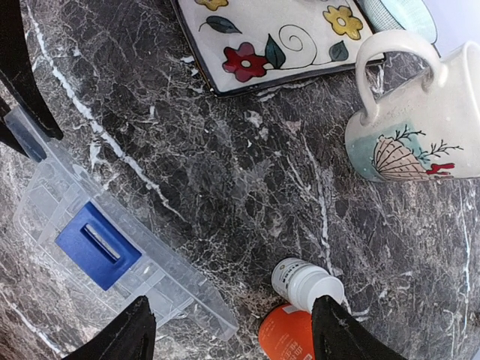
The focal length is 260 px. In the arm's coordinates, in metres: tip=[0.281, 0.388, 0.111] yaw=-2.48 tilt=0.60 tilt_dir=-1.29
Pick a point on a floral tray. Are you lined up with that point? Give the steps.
Floral tray: pixel (250, 45)
Spot straight below the gripper: (202, 262)
Offset right in the image: about 0.038 m
Offset up in the image: about 0.179 m
Image right, in the arm's axes = (cos(yaw), sin(yaw)) = (cos(-2.48), sin(-2.48)) = (-0.789, -0.614)
Image up, in the arm's axes = (-sin(yaw), cos(yaw)) = (0.614, -0.789)
Move = offset right * image right + offset up * image up = 0.038 * (-0.789, -0.614) + 0.179 * (0.614, -0.789) = (0.080, -0.165) m
New position = tip + move = (0.281, 0.388) + (0.080, -0.165) = (0.361, 0.223) m
Distance to move = sqrt(0.080^2 + (-0.165)^2) = 0.183 m
Lined up (within 0.02 m)? 0.183 >= 0.02, so no
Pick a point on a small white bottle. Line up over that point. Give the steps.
Small white bottle: pixel (301, 281)
Spot straight below the gripper: (202, 262)
Offset right in the image: about 0.059 m
Offset up in the image: about -0.009 m
Image right, in the arm's axes = (cos(yaw), sin(yaw)) = (cos(-2.48), sin(-2.48)) = (-0.789, -0.614)
Image up, in the arm's axes = (-sin(yaw), cos(yaw)) = (0.614, -0.789)
Move = offset right * image right + offset up * image up = 0.059 * (-0.789, -0.614) + (-0.009) * (0.614, -0.789) = (-0.052, -0.029) m
New position = tip + move = (0.281, 0.388) + (-0.052, -0.029) = (0.229, 0.359) m
Distance to move = sqrt((-0.052)^2 + (-0.029)^2) = 0.060 m
Lined up to begin with (within 0.02 m)? 0.060 >= 0.02, so no
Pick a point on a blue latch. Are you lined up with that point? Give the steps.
Blue latch: pixel (91, 240)
Spot straight below the gripper: (202, 262)
Offset right in the image: about -0.050 m
Offset up in the image: about 0.030 m
Image right, in the arm's axes = (cos(yaw), sin(yaw)) = (cos(-2.48), sin(-2.48)) = (-0.789, -0.614)
Image up, in the arm's axes = (-sin(yaw), cos(yaw)) = (0.614, -0.789)
Move = offset right * image right + offset up * image up = -0.050 * (-0.789, -0.614) + 0.030 * (0.614, -0.789) = (0.058, 0.007) m
New position = tip + move = (0.281, 0.388) + (0.058, 0.007) = (0.339, 0.395) m
Distance to move = sqrt(0.058^2 + 0.007^2) = 0.058 m
Lined up (within 0.02 m)? 0.058 >= 0.02, so no
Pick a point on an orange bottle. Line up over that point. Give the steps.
Orange bottle: pixel (286, 337)
Spot straight below the gripper: (202, 262)
Offset right in the image: about 0.050 m
Offset up in the image: about -0.051 m
Image right, in the arm's axes = (cos(yaw), sin(yaw)) = (cos(-2.48), sin(-2.48)) = (-0.789, -0.614)
Image up, in the arm's axes = (-sin(yaw), cos(yaw)) = (0.614, -0.789)
Move = offset right * image right + offset up * image up = 0.050 * (-0.789, -0.614) + (-0.051) * (0.614, -0.789) = (-0.071, 0.010) m
New position = tip + move = (0.281, 0.388) + (-0.071, 0.010) = (0.210, 0.398) m
Distance to move = sqrt((-0.071)^2 + 0.010^2) = 0.072 m
Lined up to begin with (within 0.02 m)? 0.072 >= 0.02, so no
